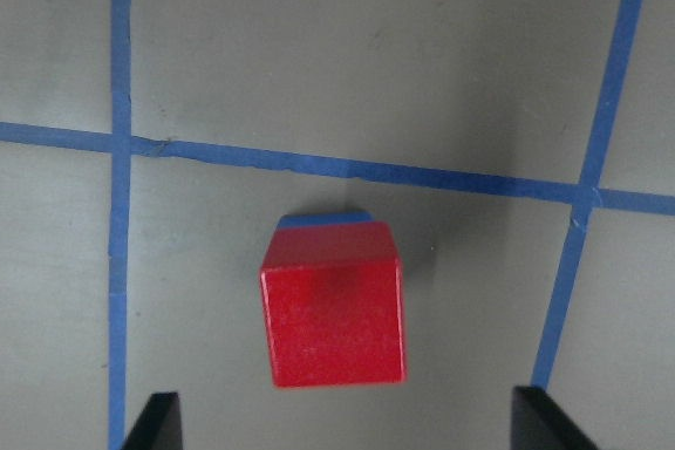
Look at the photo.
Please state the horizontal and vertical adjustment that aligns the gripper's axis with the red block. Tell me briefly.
Roughly 1 millimeter left and 14 millimeters up.
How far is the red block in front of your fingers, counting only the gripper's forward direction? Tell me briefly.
About 34 millimeters.
